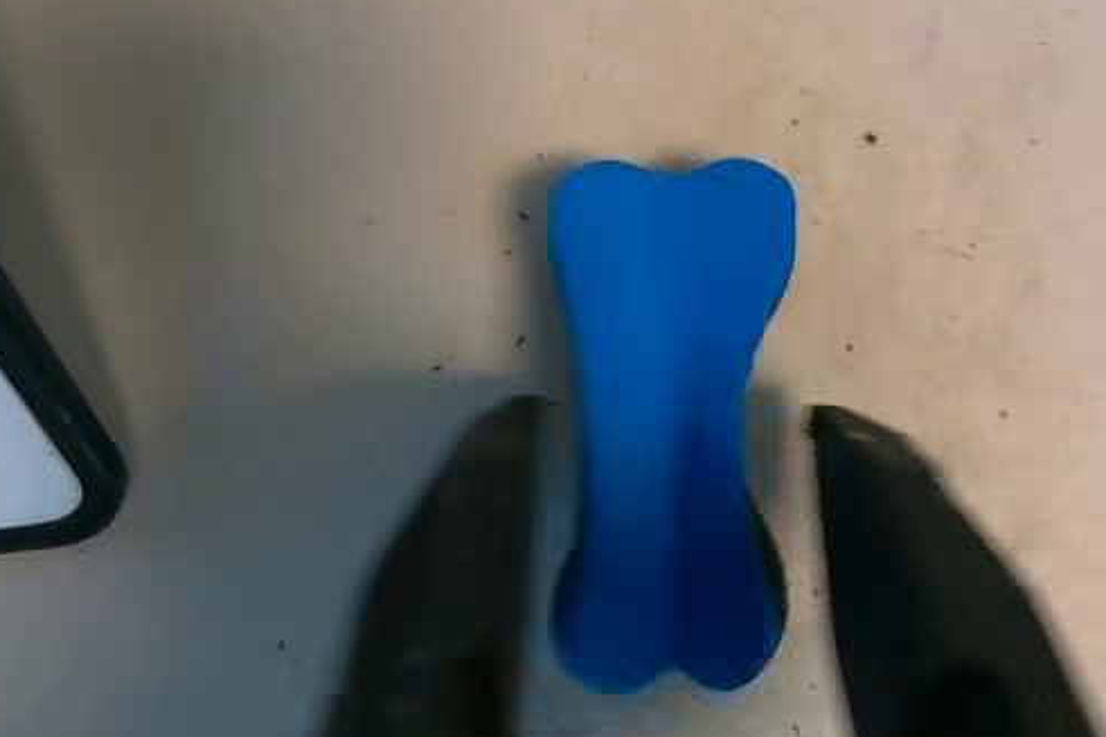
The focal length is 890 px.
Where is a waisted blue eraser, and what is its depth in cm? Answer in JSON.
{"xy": [670, 258], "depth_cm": 11.4}
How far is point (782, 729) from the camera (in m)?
0.13
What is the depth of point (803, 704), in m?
0.13
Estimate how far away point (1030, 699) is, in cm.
7.3
